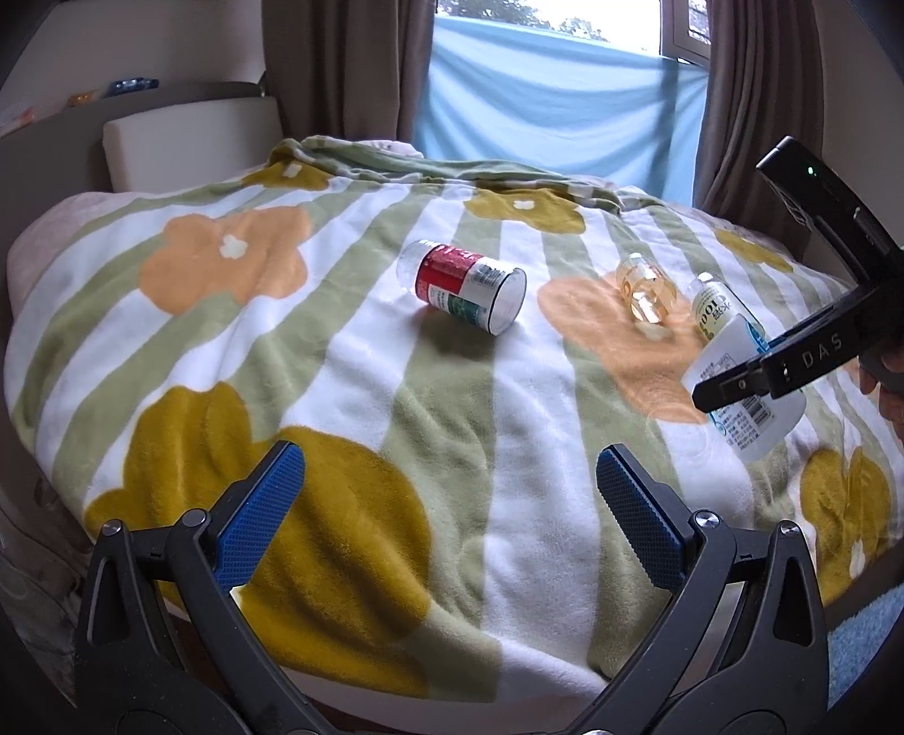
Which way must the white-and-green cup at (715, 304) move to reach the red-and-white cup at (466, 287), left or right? left
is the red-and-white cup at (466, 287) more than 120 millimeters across no
